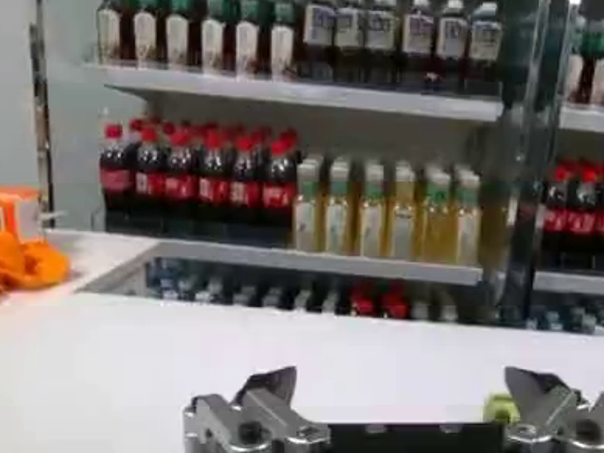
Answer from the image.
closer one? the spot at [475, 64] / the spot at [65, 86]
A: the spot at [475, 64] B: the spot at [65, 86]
A
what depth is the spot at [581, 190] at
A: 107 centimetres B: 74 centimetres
A
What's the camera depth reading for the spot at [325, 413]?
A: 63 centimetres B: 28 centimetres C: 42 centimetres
C
